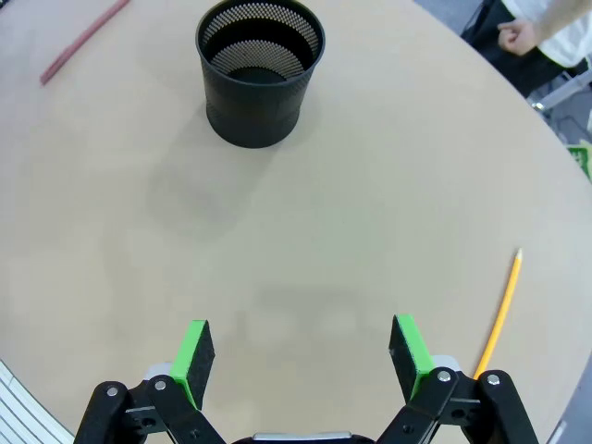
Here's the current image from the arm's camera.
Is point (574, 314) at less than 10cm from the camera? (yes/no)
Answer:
No
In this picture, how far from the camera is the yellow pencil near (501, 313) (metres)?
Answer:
Approximately 0.288m
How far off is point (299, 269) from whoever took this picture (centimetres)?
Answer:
Approximately 26.9cm
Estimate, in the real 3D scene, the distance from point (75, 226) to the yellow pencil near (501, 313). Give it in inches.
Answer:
Approximately 16.0in
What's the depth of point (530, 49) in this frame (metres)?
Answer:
Approximately 0.527m
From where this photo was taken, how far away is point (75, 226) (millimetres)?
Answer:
Approximately 244mm
